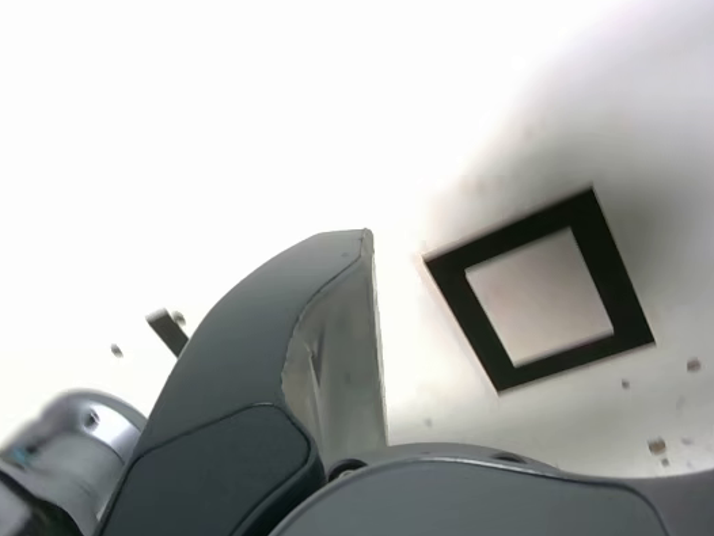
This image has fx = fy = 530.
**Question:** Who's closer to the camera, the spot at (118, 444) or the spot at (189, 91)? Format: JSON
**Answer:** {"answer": "spot at (189, 91)"}

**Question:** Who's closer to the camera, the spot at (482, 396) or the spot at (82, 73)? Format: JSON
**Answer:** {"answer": "spot at (82, 73)"}

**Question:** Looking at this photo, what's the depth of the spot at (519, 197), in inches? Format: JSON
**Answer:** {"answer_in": 10.9}

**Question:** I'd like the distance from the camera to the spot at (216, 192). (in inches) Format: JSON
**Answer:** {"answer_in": 12.2}

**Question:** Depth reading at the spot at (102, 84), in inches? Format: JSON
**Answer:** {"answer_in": 11.6}

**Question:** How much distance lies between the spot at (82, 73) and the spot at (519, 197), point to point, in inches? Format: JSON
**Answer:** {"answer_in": 9.6}

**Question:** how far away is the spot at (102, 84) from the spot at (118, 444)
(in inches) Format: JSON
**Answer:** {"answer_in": 10.2}

